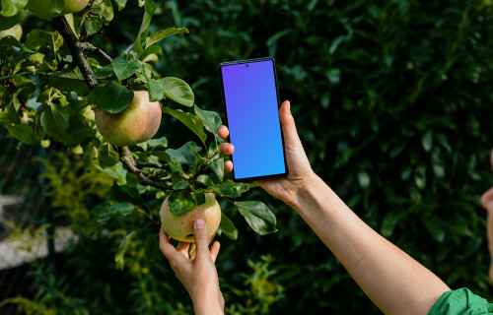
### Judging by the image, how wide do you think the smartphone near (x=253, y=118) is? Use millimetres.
72 millimetres

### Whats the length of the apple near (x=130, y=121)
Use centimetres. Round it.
7 centimetres

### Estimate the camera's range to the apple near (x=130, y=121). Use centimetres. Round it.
77 centimetres

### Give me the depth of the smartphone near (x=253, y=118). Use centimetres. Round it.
92 centimetres

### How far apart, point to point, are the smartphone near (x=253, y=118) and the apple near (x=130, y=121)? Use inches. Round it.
8 inches

